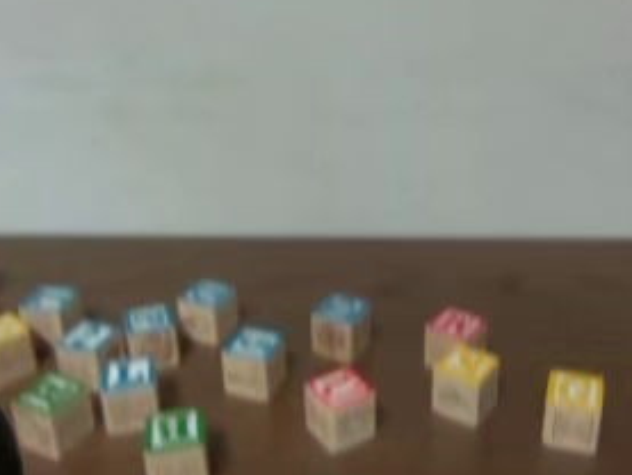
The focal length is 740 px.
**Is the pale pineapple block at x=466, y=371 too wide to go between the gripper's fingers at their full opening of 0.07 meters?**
no

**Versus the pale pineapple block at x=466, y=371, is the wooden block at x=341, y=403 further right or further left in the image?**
left

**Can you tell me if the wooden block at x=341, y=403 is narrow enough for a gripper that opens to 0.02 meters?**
no

